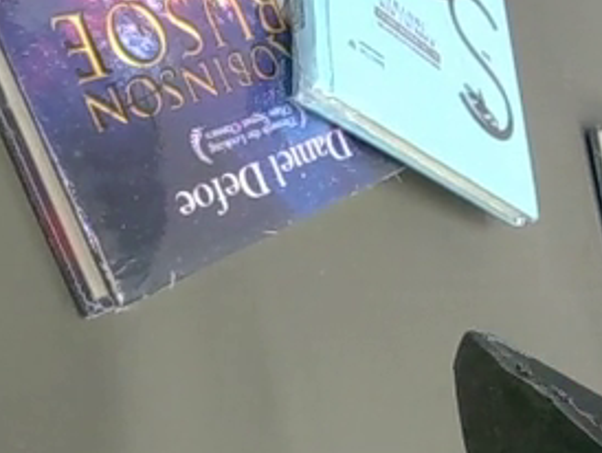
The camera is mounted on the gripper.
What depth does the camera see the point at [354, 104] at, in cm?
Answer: 28.9
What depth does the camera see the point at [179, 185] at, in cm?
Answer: 24.9
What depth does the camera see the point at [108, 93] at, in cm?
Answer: 23.9
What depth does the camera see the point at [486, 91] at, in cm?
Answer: 37.7
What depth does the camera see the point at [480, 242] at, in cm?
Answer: 38.4
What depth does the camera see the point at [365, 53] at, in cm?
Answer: 30.5
